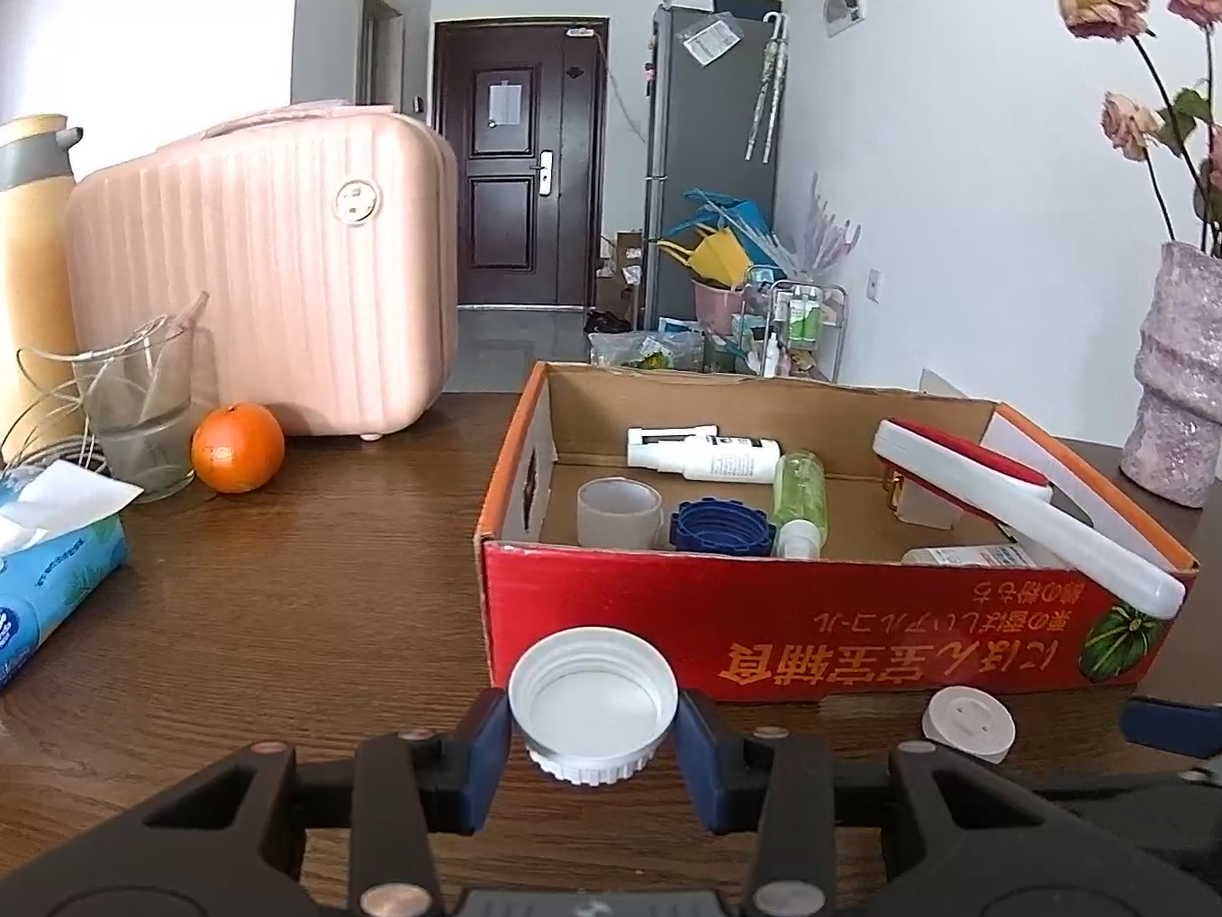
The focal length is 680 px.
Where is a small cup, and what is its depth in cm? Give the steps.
Position in the image: (621, 514)
Endpoints: (577, 513), (662, 513)
Span in pixels = 662 - 577 = 85 px
Real span ≈ 4.3 cm
Depth = focal length * real span / span in pixels = 680 * 4.3 / 85 = 34.4 cm
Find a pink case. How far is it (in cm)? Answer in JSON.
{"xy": [316, 222], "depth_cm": 37.8}
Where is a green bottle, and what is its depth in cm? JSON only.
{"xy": [801, 511], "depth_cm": 34.2}
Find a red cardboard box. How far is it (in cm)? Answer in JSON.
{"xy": [746, 629], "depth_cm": 23.5}
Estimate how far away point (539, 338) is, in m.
3.893
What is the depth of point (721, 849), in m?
0.200
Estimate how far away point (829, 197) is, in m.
2.003
